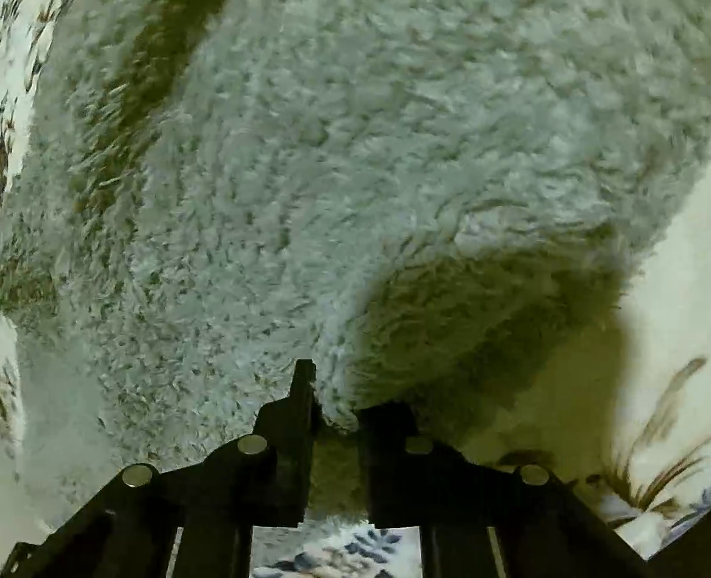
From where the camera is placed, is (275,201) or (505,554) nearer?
(505,554)

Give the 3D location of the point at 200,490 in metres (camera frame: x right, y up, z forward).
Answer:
(-0.029, -0.040, 0.061)

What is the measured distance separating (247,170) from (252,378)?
0.062 metres

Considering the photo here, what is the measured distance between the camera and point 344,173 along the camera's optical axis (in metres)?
0.088

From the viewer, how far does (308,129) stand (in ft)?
0.281

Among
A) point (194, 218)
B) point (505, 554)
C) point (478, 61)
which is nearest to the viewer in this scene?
point (505, 554)

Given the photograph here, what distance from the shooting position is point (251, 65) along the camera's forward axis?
0.085 meters

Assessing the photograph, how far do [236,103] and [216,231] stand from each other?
0.122 ft

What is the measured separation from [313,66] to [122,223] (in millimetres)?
84

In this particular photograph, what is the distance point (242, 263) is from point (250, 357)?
0.029 meters

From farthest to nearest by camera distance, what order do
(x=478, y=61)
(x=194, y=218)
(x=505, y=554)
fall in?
1. (x=194, y=218)
2. (x=478, y=61)
3. (x=505, y=554)

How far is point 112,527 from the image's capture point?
1.81 inches

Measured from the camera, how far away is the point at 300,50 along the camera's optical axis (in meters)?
0.079

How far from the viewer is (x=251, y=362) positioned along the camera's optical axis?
10.9 centimetres

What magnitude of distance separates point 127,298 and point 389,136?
0.345 ft

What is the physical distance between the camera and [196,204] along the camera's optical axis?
0.333ft

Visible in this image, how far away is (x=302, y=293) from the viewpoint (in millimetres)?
99

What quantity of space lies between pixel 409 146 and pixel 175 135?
0.071 metres

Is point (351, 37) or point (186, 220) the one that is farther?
point (186, 220)

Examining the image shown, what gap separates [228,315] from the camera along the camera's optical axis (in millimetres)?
108

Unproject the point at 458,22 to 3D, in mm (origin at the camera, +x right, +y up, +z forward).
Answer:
(25, 60, 67)

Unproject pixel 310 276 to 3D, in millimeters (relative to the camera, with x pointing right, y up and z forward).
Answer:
(-12, 3, 98)
